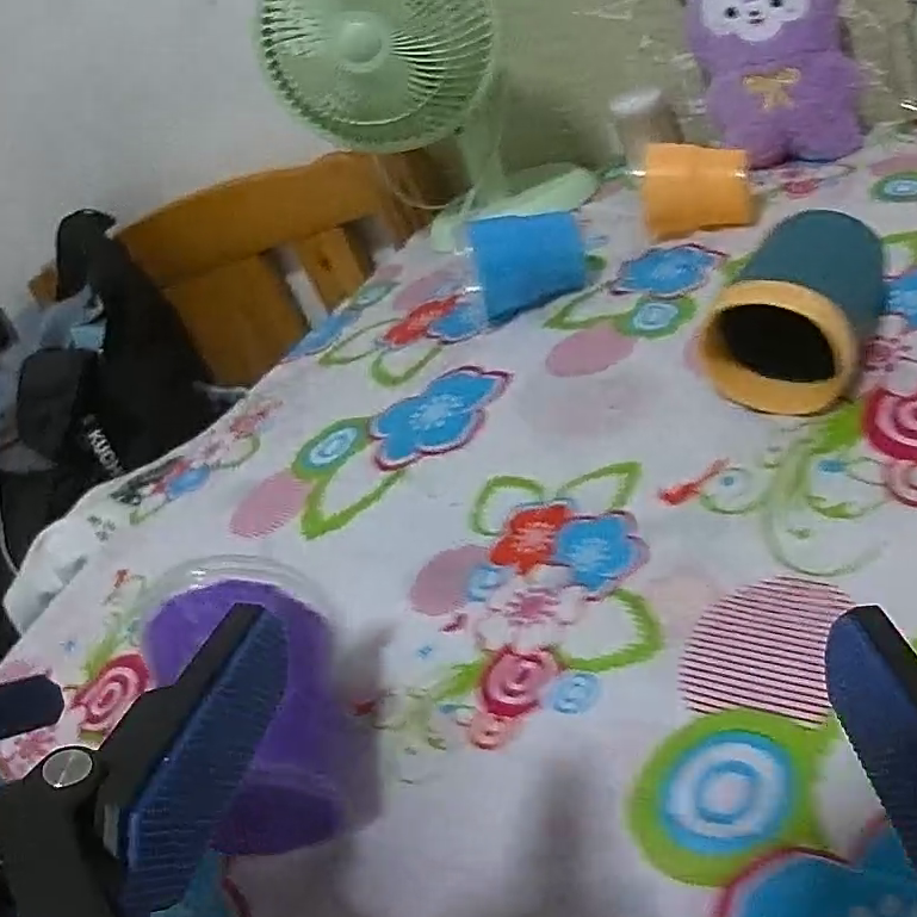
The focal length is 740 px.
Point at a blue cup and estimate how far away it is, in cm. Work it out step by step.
Position in the image: (524, 261)
Endpoints: (474, 275), (583, 241)
Span in the image = √((583 − 474)² + (275 − 241)²) = 114 px
Real span ≈ 7.5 cm
Depth = focal length × real span ÷ span in the image = 740 × 7.5 ÷ 114 = 48.7 cm
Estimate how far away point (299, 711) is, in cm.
19.5
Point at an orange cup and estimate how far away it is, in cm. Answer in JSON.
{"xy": [689, 186], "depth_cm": 47.4}
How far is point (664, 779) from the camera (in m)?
0.188
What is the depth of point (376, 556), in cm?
32.2
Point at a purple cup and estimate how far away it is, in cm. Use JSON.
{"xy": [285, 805], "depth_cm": 17.9}
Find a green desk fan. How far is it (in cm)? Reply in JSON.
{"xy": [378, 35], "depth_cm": 51.0}
